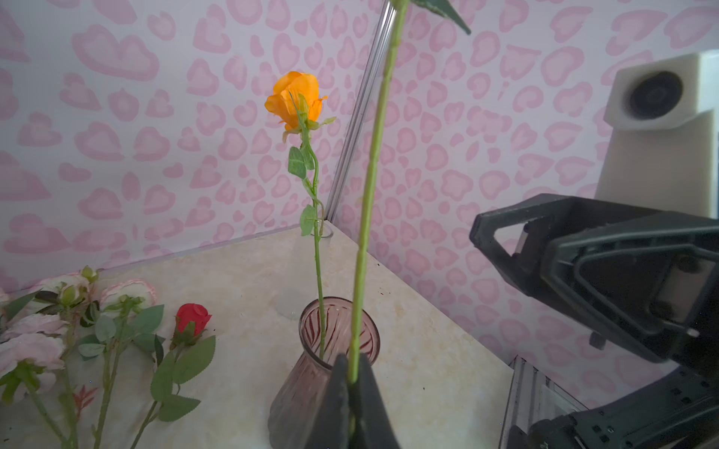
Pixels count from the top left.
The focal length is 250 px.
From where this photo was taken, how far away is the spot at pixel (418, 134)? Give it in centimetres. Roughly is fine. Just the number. 75
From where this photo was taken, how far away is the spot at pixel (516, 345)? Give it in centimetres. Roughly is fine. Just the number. 69
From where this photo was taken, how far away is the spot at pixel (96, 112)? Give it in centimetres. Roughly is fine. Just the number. 41
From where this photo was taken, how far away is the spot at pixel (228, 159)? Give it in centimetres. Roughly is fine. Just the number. 61
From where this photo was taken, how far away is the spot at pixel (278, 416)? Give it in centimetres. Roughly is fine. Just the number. 34
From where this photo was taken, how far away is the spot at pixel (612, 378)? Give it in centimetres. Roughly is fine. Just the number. 58
